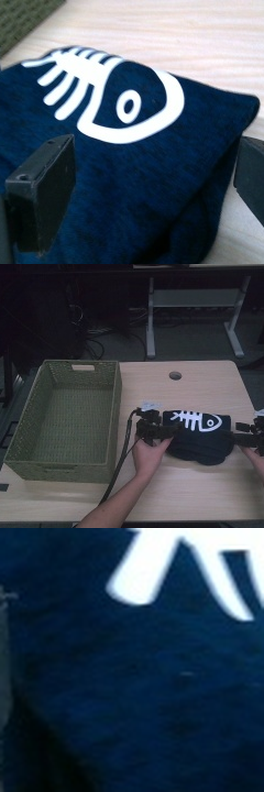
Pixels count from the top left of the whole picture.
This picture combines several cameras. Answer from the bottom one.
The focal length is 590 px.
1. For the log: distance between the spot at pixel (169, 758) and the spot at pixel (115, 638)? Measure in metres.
0.026 metres
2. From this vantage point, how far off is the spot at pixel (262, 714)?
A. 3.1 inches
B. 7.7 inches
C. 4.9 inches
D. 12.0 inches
C. 4.9 inches
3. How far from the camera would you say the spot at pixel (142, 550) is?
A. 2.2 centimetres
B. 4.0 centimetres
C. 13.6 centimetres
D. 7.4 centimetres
C. 13.6 centimetres
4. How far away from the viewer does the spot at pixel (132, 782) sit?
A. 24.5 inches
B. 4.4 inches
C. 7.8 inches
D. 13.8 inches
B. 4.4 inches
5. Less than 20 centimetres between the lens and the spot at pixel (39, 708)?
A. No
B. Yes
B. Yes
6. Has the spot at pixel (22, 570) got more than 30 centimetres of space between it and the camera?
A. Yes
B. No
B. No
